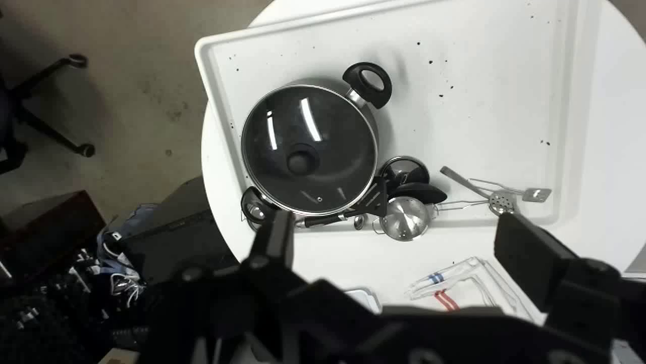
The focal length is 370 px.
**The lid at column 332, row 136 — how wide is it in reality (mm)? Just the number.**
251

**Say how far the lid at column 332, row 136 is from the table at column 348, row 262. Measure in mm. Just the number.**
363

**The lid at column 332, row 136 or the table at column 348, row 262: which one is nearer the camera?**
lid

